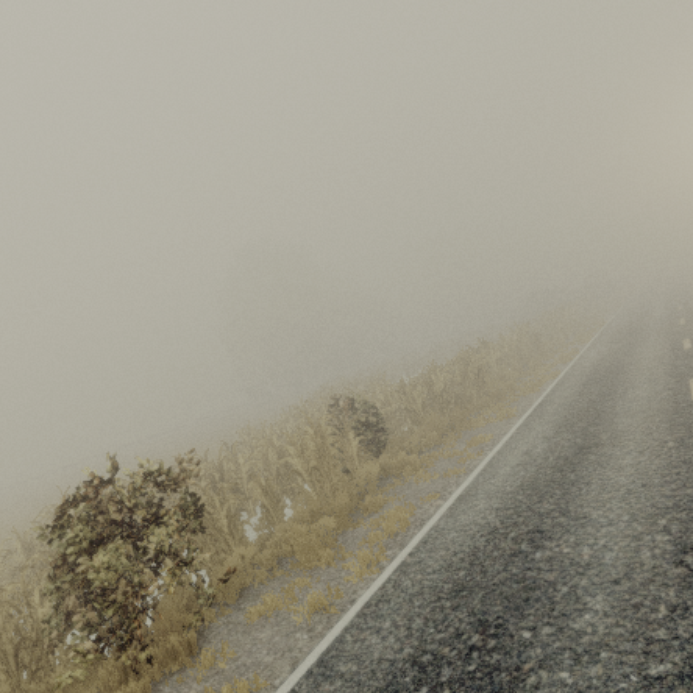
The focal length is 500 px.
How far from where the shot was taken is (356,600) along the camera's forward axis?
6.03 meters

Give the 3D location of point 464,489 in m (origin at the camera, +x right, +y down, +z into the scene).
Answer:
(2.02, 2.47, 8.58)

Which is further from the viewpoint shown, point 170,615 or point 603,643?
point 170,615

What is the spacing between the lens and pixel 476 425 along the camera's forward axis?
45.0ft

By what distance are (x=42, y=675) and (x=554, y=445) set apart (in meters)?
8.50

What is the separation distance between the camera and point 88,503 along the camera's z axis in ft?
20.1

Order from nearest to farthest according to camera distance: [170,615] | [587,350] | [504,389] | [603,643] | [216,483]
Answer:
[603,643] → [170,615] → [216,483] → [504,389] → [587,350]

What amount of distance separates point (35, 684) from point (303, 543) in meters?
3.78

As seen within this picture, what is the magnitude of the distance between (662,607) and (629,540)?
1.20 metres

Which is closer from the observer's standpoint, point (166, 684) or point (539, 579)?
point (539, 579)

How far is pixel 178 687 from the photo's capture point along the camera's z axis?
555 centimetres

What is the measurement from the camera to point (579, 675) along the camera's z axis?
359 cm

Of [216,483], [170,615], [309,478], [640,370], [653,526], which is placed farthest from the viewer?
[640,370]

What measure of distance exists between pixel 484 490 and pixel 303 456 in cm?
365

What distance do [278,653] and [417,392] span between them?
10.1 m

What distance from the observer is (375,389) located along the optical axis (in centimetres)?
2047

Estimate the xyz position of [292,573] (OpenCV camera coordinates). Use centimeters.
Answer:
(-83, 353, 771)

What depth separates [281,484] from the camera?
1242 cm

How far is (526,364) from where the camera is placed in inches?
925

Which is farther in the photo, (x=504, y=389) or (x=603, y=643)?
(x=504, y=389)

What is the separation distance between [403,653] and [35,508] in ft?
85.6

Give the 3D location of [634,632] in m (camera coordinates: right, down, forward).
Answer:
(2.20, 2.20, 3.83)
